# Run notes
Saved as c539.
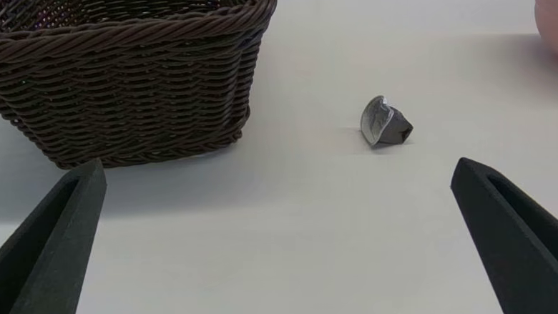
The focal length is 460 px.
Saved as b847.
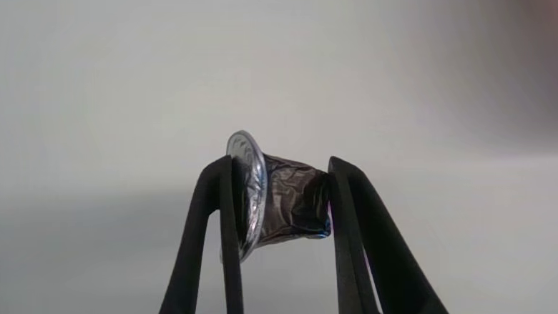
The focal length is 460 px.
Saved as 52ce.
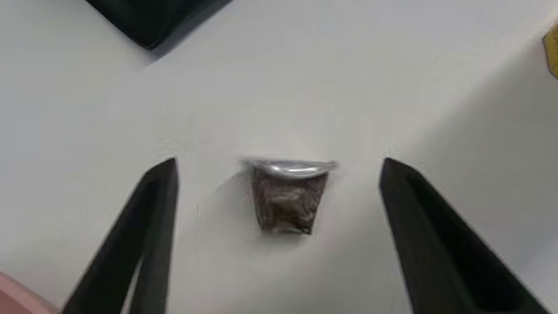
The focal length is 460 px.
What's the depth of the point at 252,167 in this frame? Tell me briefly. Depth: 18.0 centimetres.
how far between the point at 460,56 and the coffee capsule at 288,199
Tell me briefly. Around 9.8 centimetres, point to point.
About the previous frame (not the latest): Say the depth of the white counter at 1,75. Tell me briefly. Depth: 19.6 centimetres.
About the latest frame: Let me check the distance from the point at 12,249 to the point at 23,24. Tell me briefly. Around 10.2 centimetres.
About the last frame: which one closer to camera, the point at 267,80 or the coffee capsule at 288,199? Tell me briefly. the coffee capsule at 288,199
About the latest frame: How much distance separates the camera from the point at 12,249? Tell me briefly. Looks like 17.2 centimetres.
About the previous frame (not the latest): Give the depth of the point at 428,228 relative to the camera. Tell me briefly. About 20.7 centimetres.
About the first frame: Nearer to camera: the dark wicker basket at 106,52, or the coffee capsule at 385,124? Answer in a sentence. The dark wicker basket is closer to the camera.
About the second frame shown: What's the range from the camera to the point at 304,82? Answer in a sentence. It's 20.6 centimetres away.
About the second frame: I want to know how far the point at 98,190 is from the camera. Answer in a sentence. The depth is 19.7 centimetres.
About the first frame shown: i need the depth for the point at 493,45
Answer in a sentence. It's roughly 47.7 centimetres from the lens.
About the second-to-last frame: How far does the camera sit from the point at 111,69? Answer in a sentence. The camera is 20.0 centimetres from the point at 111,69.
